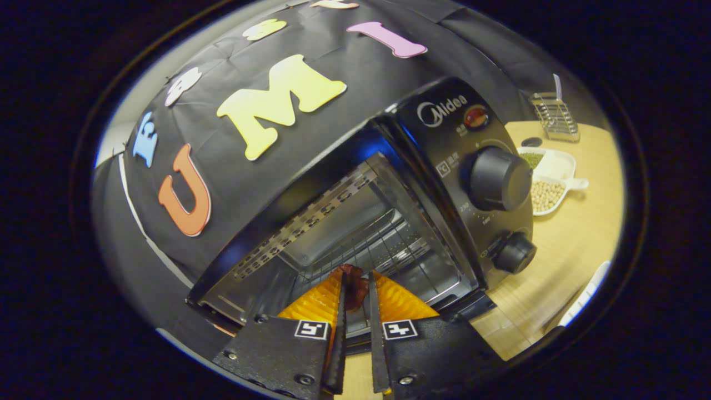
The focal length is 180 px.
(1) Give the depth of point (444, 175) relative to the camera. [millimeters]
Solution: 70 mm.
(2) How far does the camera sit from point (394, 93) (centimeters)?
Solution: 41.4 cm.
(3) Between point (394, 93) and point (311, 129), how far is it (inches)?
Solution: 10.4 in.
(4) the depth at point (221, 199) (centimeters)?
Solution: 42.9 cm.
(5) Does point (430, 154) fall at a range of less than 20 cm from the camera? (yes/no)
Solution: Yes.
